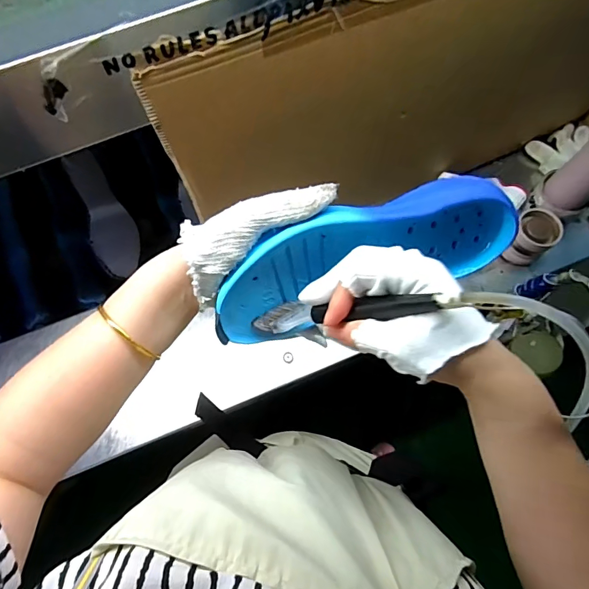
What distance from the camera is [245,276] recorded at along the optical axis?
0.320 meters

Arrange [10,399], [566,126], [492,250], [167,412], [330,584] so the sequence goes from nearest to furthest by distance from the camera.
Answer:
[330,584] < [10,399] < [492,250] < [167,412] < [566,126]

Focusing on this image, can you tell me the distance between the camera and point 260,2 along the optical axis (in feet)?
1.121

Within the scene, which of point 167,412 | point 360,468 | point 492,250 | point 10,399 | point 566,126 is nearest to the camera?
point 10,399

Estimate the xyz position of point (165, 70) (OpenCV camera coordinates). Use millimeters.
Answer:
(-107, -182, 353)

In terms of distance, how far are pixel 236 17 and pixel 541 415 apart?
14.09 inches

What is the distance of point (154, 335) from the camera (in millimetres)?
314

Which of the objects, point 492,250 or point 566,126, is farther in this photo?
point 566,126

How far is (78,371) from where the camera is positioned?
290 millimetres

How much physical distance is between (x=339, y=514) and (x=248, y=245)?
0.191m

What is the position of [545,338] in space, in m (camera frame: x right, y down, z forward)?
(0.416, 0.075, 0.718)

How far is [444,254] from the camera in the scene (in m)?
0.371

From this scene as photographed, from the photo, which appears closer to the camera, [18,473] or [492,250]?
[18,473]

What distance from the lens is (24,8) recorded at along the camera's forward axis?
1.063ft

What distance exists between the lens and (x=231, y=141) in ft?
1.524

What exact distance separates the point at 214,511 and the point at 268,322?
143mm

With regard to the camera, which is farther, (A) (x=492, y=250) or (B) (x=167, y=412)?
(B) (x=167, y=412)

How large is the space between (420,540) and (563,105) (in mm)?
737

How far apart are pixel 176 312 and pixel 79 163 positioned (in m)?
0.532

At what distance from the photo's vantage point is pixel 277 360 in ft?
2.178

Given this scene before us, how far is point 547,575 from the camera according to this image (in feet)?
0.867

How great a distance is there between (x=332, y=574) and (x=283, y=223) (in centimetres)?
22.0

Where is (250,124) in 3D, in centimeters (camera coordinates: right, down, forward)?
(-4.8, -18.0, 46.0)
